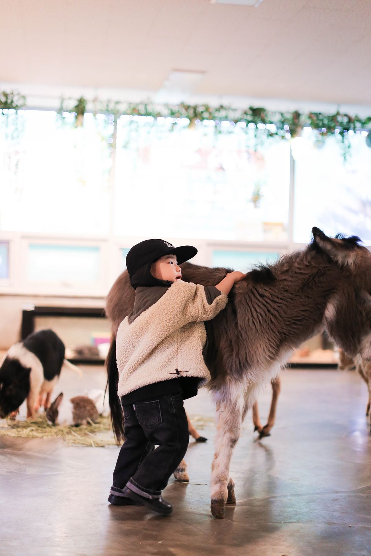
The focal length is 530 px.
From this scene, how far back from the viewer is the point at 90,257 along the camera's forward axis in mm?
7930

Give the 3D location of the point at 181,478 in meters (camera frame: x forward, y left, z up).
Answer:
(2.92, 0.02, -1.09)

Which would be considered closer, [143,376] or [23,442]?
[143,376]

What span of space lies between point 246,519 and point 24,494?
3.55 feet

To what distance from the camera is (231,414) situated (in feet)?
8.12

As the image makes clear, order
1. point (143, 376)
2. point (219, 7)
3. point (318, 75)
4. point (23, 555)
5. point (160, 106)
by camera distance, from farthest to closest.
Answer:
1. point (160, 106)
2. point (318, 75)
3. point (219, 7)
4. point (143, 376)
5. point (23, 555)

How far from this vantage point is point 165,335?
7.77 ft

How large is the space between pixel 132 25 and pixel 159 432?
4344 mm

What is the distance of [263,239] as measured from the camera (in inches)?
319

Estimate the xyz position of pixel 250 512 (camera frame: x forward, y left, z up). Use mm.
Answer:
(2488, -305, -1091)

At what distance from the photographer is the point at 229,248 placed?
8008mm

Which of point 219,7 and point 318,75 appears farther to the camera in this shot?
point 318,75

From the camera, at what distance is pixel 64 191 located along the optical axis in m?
7.80

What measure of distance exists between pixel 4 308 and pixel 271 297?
19.0ft

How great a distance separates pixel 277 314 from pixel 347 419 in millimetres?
2452

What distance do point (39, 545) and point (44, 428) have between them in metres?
1.87

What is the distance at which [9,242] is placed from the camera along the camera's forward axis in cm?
772

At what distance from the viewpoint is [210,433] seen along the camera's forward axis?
4004mm

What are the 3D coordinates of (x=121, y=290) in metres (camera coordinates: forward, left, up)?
(2.95, 0.36, -0.07)

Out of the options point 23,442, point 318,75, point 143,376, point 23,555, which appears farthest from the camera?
point 318,75

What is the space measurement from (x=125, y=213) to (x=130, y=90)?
173 cm

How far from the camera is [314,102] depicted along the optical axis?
752 cm

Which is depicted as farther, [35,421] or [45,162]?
[45,162]
